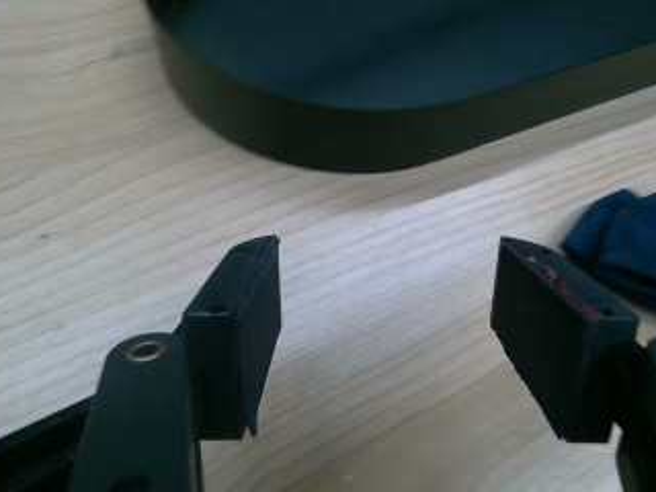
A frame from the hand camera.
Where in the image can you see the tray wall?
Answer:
column 341, row 134
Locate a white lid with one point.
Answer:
not found
